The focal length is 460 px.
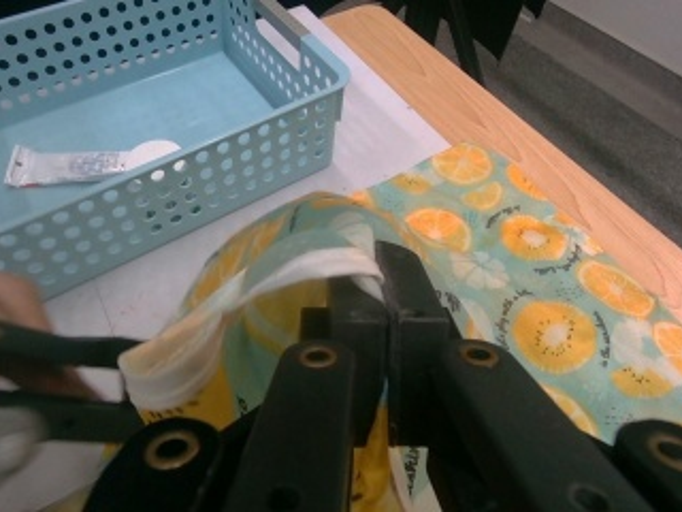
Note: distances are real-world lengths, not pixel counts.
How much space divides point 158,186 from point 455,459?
0.861ft

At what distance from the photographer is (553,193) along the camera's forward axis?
398 millimetres

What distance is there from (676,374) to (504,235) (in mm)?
135

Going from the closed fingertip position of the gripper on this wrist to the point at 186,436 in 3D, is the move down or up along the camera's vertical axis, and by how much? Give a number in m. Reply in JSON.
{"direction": "down", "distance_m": 0.017}

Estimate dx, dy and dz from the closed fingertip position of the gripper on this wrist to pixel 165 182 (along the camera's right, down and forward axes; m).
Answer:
(-0.115, -0.052, 0.173)

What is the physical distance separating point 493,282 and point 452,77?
0.260m

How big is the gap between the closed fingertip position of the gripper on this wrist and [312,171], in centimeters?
26.9

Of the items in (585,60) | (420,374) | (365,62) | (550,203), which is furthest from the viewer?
(585,60)

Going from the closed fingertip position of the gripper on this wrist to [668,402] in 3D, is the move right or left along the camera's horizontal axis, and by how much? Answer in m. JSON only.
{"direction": "right", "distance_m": 0.190}

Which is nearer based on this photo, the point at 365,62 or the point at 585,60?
the point at 365,62

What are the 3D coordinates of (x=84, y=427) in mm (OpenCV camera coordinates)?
(-80, 53, 141)

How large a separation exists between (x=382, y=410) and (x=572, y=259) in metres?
0.296

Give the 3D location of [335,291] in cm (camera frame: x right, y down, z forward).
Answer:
(-0.1, 0.7, 9.1)

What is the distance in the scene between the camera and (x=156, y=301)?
12.20 inches

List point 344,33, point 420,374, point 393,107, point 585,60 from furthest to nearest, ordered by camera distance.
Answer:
point 585,60 → point 344,33 → point 393,107 → point 420,374

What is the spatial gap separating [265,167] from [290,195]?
3.8cm

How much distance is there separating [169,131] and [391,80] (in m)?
0.226

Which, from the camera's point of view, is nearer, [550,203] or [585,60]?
[550,203]

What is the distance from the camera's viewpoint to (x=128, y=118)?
40.4 cm

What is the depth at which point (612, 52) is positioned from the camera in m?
1.488

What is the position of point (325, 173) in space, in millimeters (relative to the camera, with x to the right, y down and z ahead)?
(-13, -67, 377)

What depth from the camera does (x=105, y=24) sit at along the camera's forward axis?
38.1cm

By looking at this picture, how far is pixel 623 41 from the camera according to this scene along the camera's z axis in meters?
1.460

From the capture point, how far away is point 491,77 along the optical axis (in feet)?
4.812

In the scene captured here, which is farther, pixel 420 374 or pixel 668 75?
pixel 668 75

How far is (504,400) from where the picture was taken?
0.203ft

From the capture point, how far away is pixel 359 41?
0.510 meters
